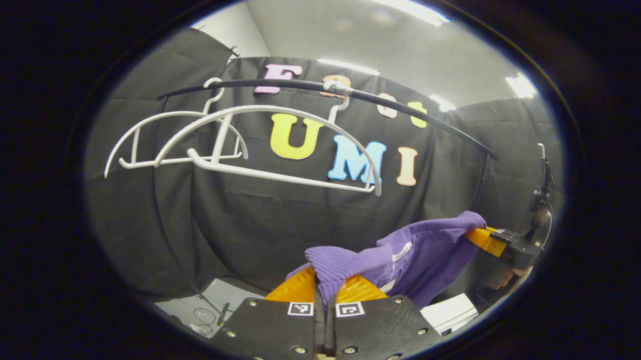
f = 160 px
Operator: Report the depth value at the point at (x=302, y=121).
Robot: 93.9 centimeters
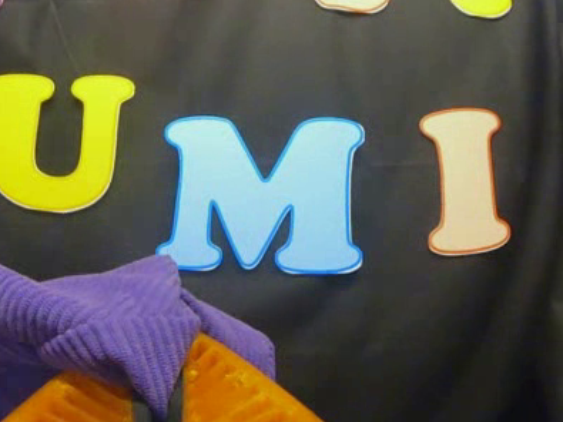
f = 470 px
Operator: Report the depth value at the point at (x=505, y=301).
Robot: 80.2 centimeters
